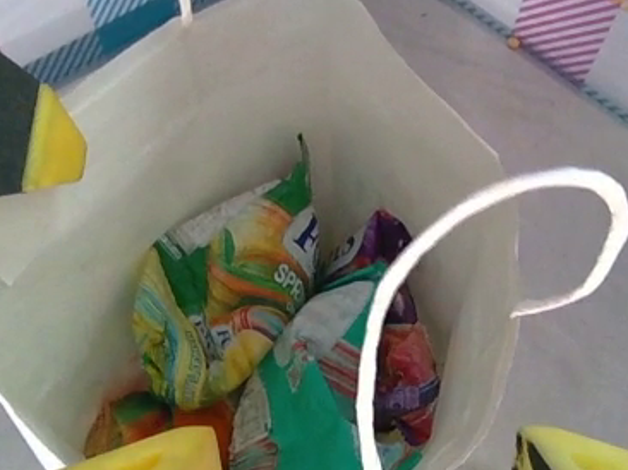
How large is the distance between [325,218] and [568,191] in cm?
24.5

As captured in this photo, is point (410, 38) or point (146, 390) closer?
point (146, 390)

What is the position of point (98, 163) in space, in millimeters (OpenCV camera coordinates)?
(-86, -29, 275)

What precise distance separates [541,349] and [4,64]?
38.9 centimetres

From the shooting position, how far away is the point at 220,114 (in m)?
0.32

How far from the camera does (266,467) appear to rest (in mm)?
332

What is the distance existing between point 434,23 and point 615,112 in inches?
7.45

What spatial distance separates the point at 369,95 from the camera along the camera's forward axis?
1.007 ft

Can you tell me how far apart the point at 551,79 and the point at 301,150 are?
34.5 cm

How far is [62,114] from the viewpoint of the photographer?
226mm

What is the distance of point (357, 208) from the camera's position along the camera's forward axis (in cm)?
39.1

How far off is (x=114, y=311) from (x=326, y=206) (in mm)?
130

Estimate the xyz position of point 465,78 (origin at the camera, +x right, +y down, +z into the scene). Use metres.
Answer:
(0.139, -0.143, 0.603)

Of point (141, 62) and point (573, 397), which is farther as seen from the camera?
point (573, 397)

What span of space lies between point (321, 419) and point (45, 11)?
1.543 feet

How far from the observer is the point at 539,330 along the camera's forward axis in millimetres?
477

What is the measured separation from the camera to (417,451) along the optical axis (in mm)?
328

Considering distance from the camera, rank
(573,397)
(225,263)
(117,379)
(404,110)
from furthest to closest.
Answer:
(573,397), (117,379), (225,263), (404,110)

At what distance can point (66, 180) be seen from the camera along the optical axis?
0.766 feet

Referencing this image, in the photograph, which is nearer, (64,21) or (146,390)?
(146,390)

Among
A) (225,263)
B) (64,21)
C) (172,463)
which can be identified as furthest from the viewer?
(64,21)

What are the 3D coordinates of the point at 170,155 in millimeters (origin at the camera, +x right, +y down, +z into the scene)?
(-66, -37, 316)

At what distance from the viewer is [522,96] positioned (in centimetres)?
59.2
